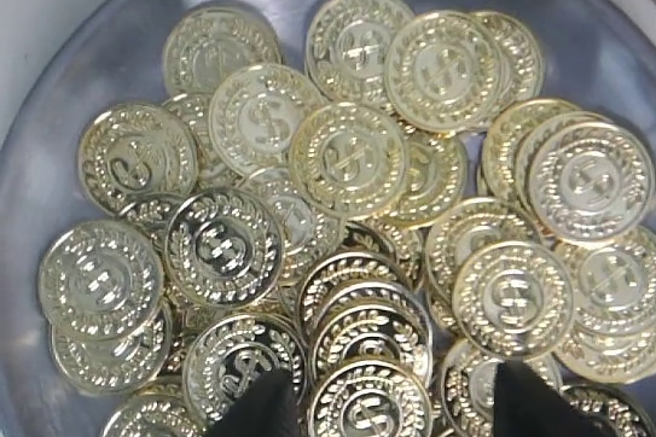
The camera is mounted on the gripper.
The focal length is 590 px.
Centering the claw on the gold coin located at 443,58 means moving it 16 mm to the right and 64 mm up.
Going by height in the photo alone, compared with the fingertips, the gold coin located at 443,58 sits higher.
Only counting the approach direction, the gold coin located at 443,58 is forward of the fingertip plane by 75 mm.
